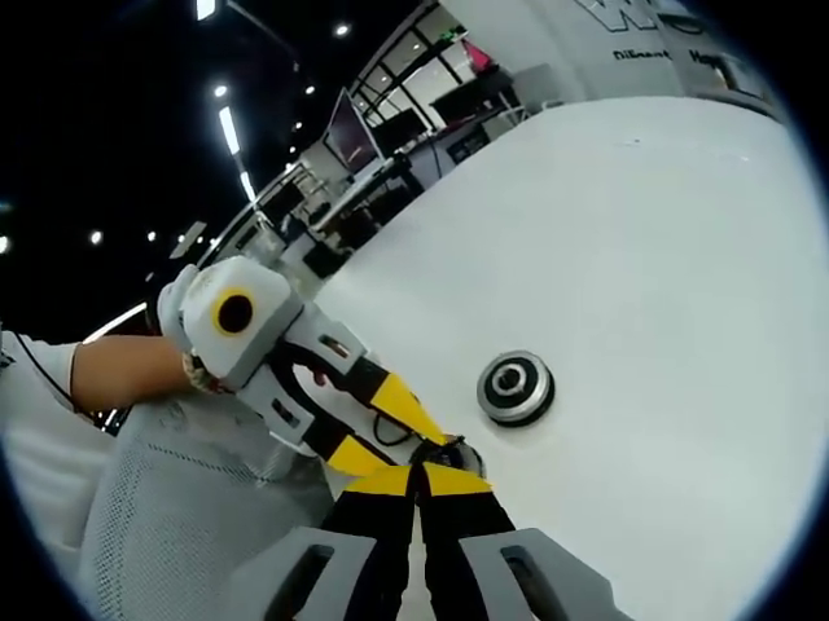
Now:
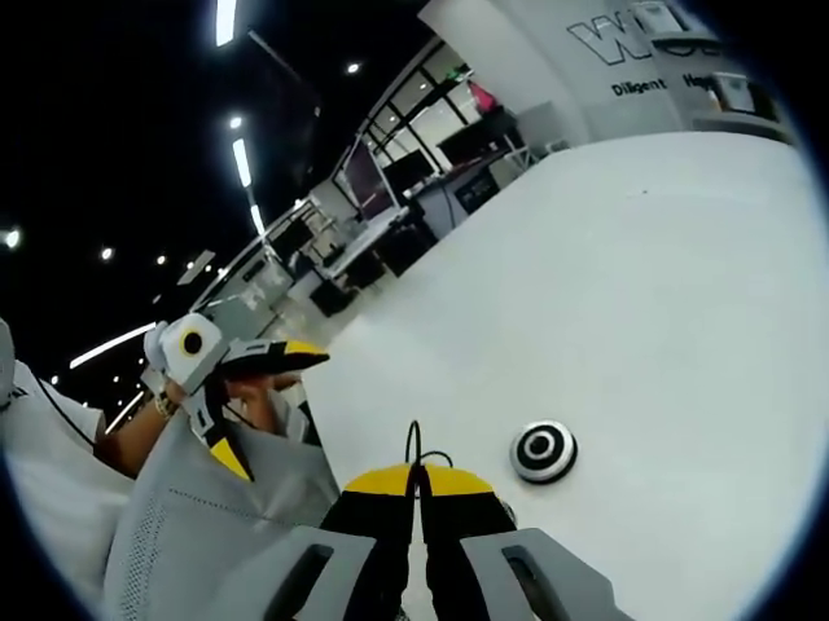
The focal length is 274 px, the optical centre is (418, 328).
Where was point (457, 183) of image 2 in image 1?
[450, 139]
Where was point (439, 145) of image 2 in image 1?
[433, 104]
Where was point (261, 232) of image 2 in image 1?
[251, 198]
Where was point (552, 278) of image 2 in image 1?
[534, 219]
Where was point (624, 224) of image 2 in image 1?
[613, 170]
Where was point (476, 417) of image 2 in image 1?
[447, 355]
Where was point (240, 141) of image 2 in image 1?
[226, 109]
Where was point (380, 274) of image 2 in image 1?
[372, 234]
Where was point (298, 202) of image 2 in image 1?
[289, 166]
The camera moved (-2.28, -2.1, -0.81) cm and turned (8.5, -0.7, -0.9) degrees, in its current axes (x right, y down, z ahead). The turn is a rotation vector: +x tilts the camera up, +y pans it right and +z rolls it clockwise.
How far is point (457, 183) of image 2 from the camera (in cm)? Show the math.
Match in image 1: (450, 139)
Lens distortion: too large to triangulate
Estimated depth ≈ 193.7 cm
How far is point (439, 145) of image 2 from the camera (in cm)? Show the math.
Match in image 1: (433, 104)
Lens distortion: too large to triangulate
Estimated depth ≈ 297.1 cm
